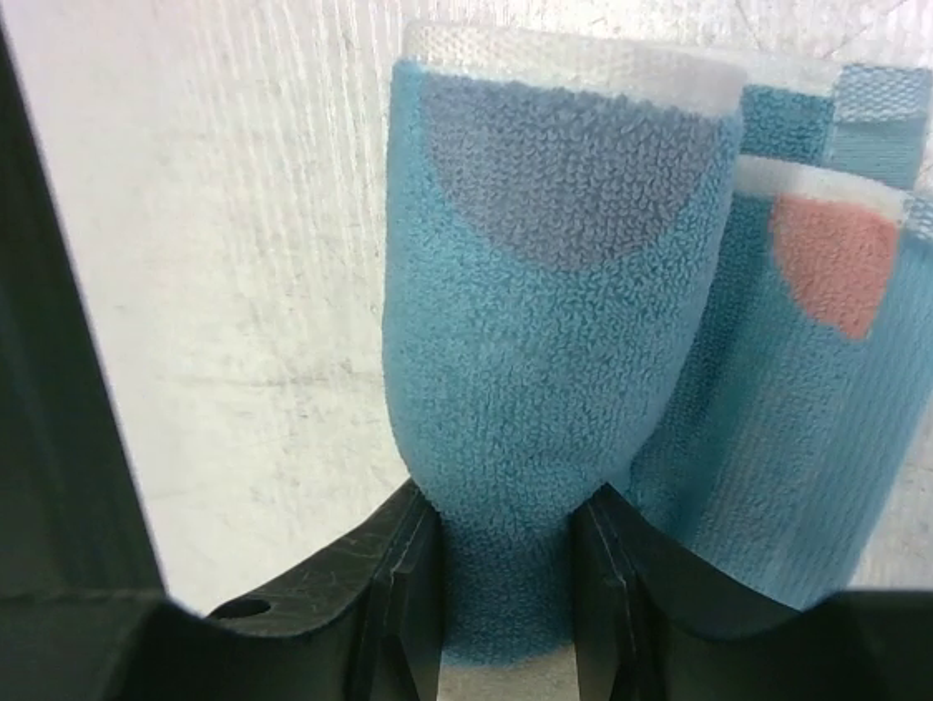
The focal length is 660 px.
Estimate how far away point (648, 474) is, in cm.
14.1
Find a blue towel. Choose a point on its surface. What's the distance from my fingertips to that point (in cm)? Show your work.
Where the fingertips would meet: pixel (498, 479), depth ≈ 14.9 cm
Blue towel: pixel (560, 165), depth ≈ 8.8 cm
Forward = object depth - fingertip depth = 8.8 - 14.9 = -6.1 cm
Right of the fingertips ≈ 1.0 cm
Down from the fingertips ≈ -5.0 cm
Distance = √(forward² + right² + down²) = √((-6.1)² + 1.0² + (-5.0)²) = 8.0 cm
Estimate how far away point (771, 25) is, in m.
0.118
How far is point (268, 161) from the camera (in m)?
0.172
